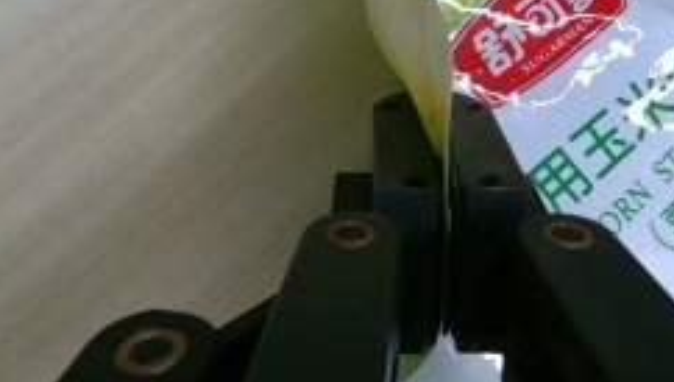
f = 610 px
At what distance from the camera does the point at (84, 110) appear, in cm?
11.6cm
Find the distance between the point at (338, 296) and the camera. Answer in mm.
67mm
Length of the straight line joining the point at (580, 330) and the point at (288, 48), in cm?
9.3cm
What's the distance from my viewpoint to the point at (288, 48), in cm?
13.3cm
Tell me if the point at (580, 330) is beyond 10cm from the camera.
nope
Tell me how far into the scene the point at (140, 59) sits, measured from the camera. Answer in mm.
121mm
